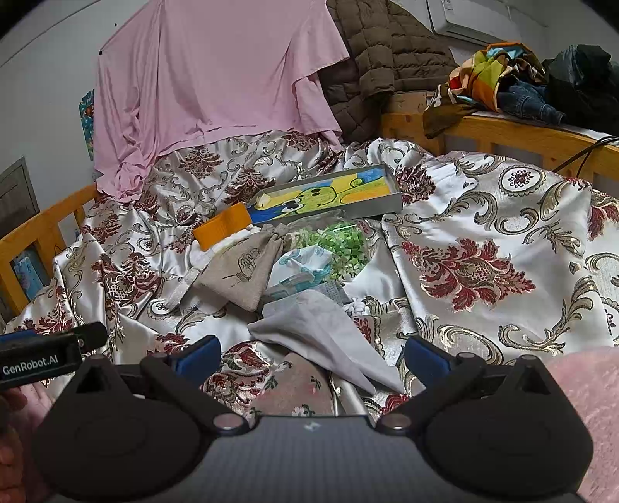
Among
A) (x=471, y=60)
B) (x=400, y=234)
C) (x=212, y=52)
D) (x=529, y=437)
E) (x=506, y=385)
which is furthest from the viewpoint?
(x=212, y=52)

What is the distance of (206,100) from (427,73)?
91.9cm

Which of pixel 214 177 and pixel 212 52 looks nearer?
pixel 214 177

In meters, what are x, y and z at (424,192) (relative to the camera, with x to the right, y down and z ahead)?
(0.227, -0.156, 0.542)

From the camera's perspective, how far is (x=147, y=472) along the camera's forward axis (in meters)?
0.04

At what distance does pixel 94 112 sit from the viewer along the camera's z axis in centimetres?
92.1

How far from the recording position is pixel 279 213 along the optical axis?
0.68 m

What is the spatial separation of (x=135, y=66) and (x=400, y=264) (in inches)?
56.79

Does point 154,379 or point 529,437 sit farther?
point 154,379

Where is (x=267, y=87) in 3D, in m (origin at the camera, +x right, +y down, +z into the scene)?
(-0.211, -0.833, 1.120)

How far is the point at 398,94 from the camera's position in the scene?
816 mm

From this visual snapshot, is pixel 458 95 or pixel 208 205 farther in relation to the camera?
pixel 208 205

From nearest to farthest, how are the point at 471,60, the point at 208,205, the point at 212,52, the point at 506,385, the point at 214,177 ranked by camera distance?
1. the point at 506,385
2. the point at 471,60
3. the point at 208,205
4. the point at 214,177
5. the point at 212,52

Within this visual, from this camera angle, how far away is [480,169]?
414 millimetres

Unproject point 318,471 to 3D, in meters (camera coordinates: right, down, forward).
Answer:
(0.001, 0.036, 0.042)

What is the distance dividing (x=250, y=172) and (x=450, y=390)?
85.2 cm

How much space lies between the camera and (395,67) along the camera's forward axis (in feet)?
2.65

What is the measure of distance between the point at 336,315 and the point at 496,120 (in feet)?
1.80

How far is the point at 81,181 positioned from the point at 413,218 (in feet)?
5.14

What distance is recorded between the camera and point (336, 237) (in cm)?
40.7

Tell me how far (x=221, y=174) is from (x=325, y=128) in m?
0.41

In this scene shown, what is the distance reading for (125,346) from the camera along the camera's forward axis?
0.985 feet

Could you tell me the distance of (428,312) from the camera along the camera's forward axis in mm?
286
